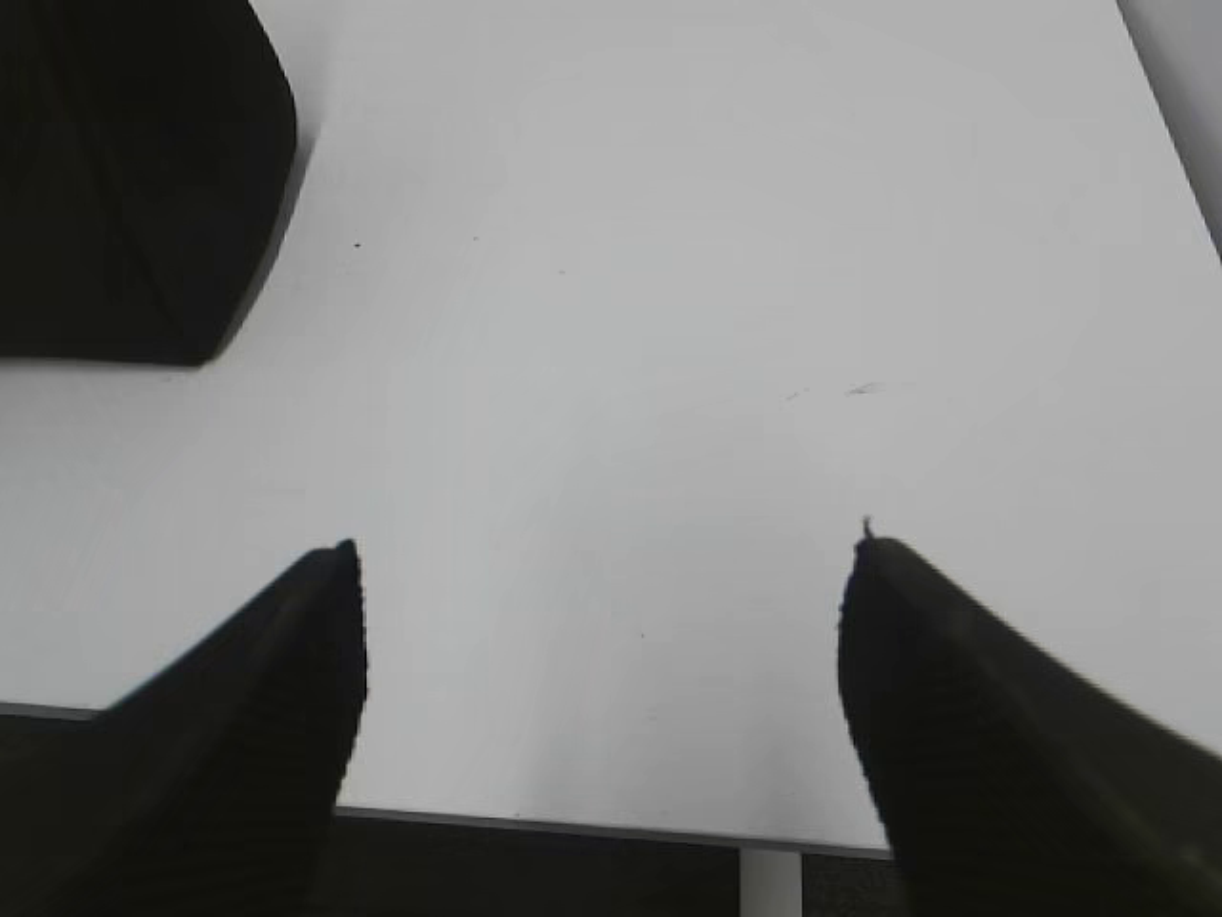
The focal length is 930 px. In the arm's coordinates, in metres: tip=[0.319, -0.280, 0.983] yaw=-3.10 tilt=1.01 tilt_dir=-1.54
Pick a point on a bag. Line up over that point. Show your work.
Bag: pixel (132, 180)
Going straight down, the gripper lands at: (593, 875)
Offset right in the picture ≈ -0.164 m
Offset up in the picture ≈ 0.219 m
Picture right, in the arm's axes = (cos(yaw), sin(yaw)) = (cos(-3.10), sin(-3.10)) = (-0.999, -0.042)
Picture up, in the arm's axes = (-sin(yaw), cos(yaw)) = (0.042, -0.999)
Move = offset right × picture right + offset up × picture up = -0.164 × (-0.999, -0.042) + 0.219 × (0.042, -0.999) = (0.173, -0.212) m
Target = tip + move = (0.319, -0.280) + (0.173, -0.212) = (0.492, -0.492) m
Length of the move = √(0.173² + (-0.212)²) = 0.274 m
Already lined up (within 0.02 m)? 0.274 ≥ 0.02, so no
